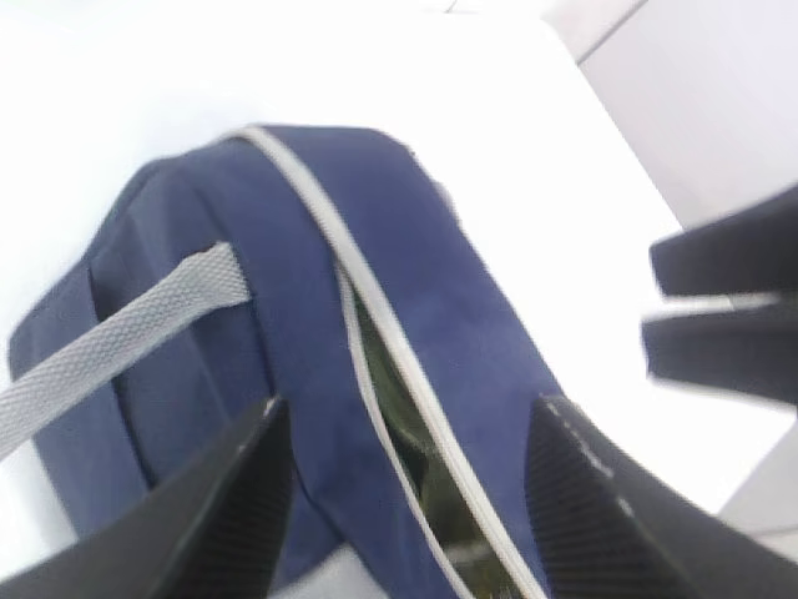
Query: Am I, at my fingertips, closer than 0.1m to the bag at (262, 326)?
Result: Yes.
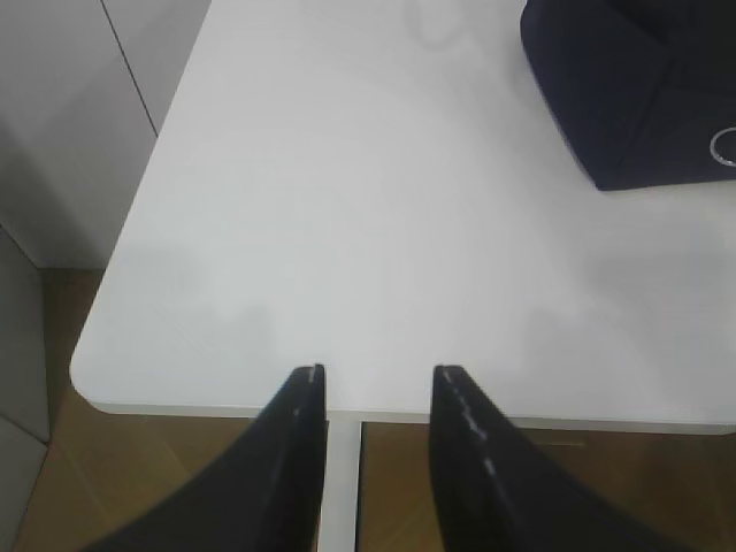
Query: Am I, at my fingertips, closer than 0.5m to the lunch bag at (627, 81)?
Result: Yes.
